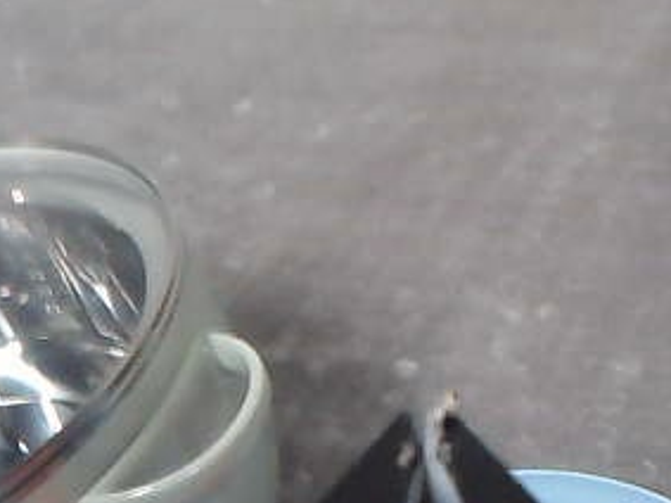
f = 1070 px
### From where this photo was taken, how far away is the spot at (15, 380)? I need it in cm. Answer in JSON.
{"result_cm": 47.6}

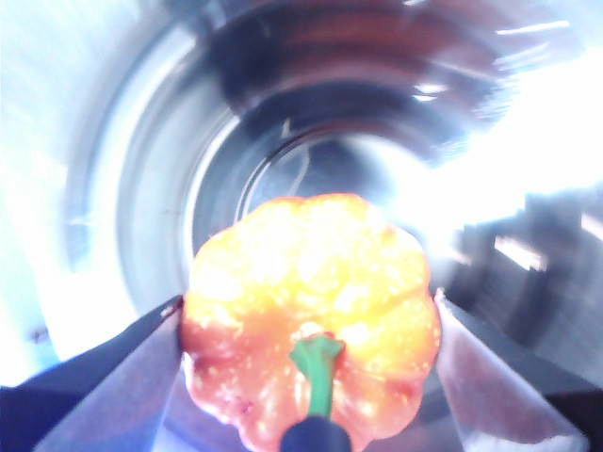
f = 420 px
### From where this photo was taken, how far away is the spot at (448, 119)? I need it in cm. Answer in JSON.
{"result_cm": 23.6}

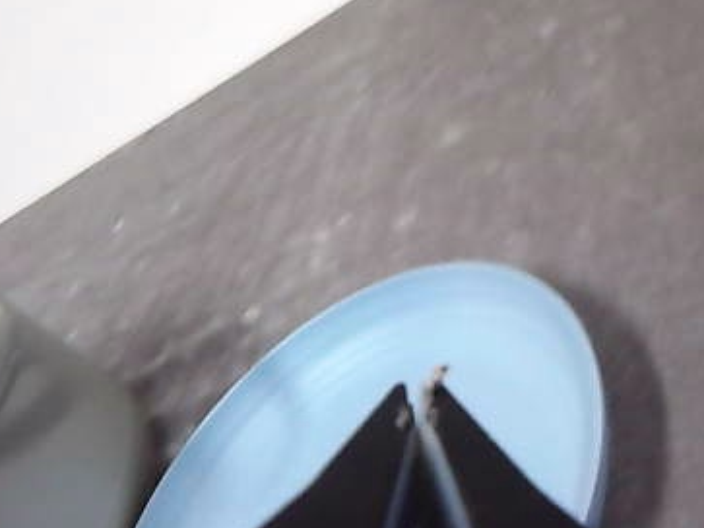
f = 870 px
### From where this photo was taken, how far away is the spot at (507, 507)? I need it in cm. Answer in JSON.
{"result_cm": 9.2}

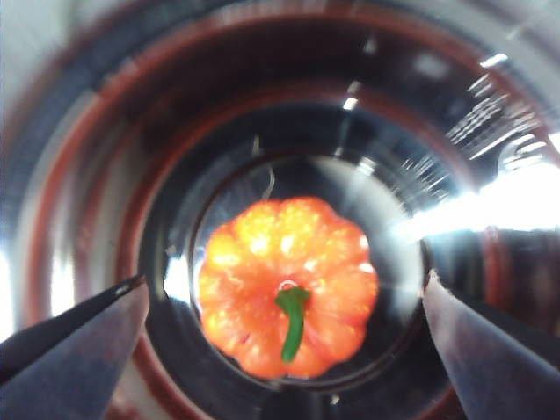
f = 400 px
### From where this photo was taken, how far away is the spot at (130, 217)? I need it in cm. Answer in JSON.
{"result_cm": 20.1}

